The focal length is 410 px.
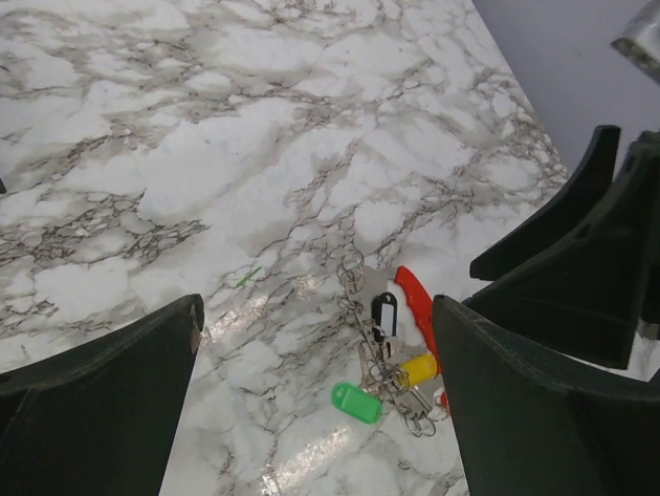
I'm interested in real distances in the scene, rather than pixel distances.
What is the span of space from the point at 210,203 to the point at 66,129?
121 millimetres

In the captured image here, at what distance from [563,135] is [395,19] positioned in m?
0.335

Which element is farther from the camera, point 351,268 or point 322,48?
point 322,48

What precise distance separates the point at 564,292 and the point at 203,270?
0.829 ft

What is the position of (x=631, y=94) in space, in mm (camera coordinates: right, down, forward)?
(428, -217, 577)

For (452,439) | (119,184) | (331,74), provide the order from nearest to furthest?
1. (119,184)
2. (452,439)
3. (331,74)

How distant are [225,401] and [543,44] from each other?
69.6cm

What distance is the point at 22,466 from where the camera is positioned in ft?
0.215

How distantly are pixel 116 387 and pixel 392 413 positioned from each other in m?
0.308

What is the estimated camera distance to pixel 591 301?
7.50 inches

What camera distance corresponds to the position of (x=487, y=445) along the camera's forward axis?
0.320 feet

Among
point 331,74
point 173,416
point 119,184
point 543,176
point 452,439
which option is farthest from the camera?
point 543,176

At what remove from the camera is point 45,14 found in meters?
0.342

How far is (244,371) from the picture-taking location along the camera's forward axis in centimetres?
31.7

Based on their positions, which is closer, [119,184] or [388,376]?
[119,184]

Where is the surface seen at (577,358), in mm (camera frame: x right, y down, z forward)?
(121, 54, 198)

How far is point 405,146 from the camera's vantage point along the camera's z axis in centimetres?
48.2

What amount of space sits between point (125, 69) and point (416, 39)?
1.267 feet

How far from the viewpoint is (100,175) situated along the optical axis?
318 mm

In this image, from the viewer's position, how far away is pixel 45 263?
282 mm

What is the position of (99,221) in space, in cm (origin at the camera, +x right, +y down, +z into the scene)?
(-17.3, -2.0, 30.6)

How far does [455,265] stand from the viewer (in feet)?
1.487
